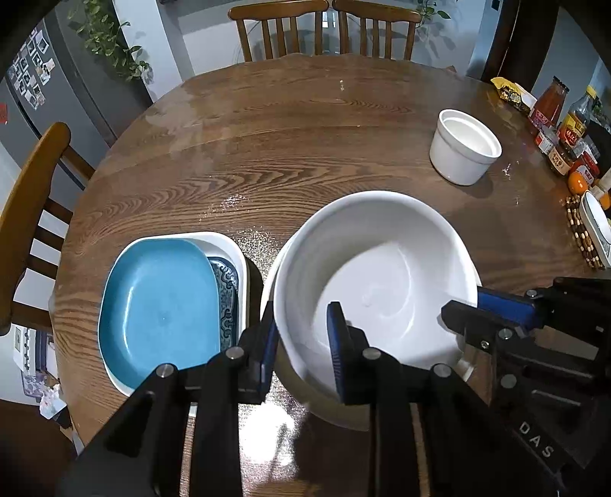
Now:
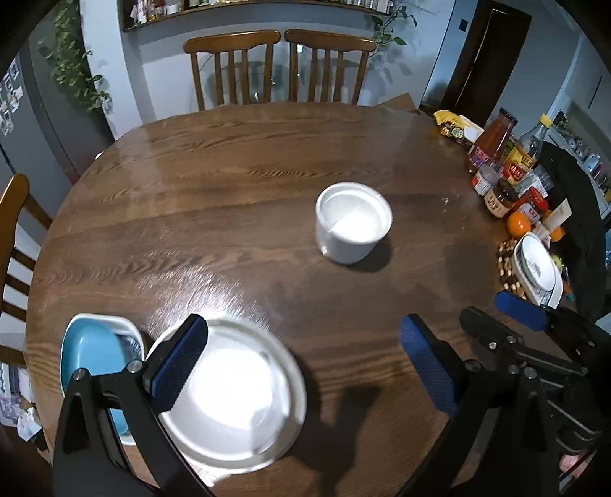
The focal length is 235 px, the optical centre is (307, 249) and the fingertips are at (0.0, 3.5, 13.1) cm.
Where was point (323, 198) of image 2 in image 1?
[442, 117]
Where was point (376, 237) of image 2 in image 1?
[493, 159]
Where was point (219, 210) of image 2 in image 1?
[322, 130]
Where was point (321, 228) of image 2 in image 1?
[447, 141]
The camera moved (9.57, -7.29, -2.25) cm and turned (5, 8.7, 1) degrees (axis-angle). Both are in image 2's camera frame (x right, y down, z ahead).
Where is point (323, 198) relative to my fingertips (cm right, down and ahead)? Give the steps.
Match in image 1: (442, 117)
Lens distortion: too large to triangulate
Depth by eye ~ 25.1 cm
Right of the camera ~ 1.8 cm
Down from the camera ~ -5.6 cm
From the fingertips = (right, down, depth) - fingertips = (1.8, -5.6, 25.1) - (0.0, 3.5, 13.1) = (1.8, -9.1, 12.0) cm
Between the fingers? no
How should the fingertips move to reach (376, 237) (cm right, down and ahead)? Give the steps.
Match in image 1: (493, 159)
Lens distortion: too large to triangulate
Depth by eye ~ 23.1 cm
Right of the camera ~ 7.0 cm
Down from the camera ~ -1.2 cm
From the fingertips = (right, down, depth) - fingertips = (7.0, -1.2, 23.1) - (0.0, 3.5, 13.1) = (7.0, -4.7, 10.0) cm
Between the fingers? no
